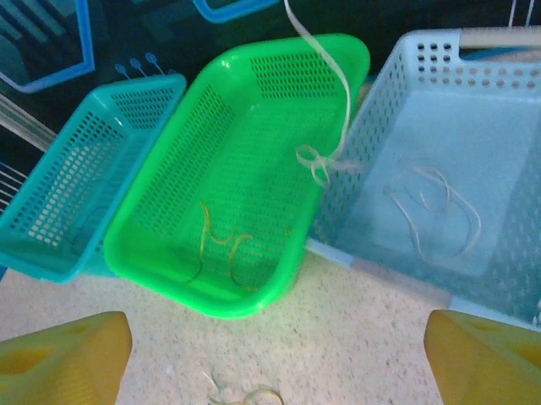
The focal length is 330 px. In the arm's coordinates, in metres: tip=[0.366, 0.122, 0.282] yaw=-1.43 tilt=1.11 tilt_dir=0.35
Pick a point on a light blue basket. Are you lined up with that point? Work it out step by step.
Light blue basket: pixel (442, 111)
Going straight down, the gripper lands at: (391, 399)
Error right in the image ~ 0.128 m
Error up in the image ~ 0.308 m
Image right, in the arm's axes = (cos(yaw), sin(yaw)) = (cos(-1.43), sin(-1.43)) = (0.140, -0.990)
Image up, in the arm's axes = (-sin(yaw), cos(yaw)) = (0.990, 0.140)
Move = error right * image right + error up * image up = 0.128 * (0.140, -0.990) + 0.308 * (0.990, 0.140) = (0.323, -0.084) m
Target = tip + move = (0.366, 0.122) + (0.323, -0.084) = (0.689, 0.038) m
Distance to move = sqrt(0.323**2 + (-0.084)**2) = 0.334 m
Lined up (within 0.02 m)? 0.334 >= 0.02, so no
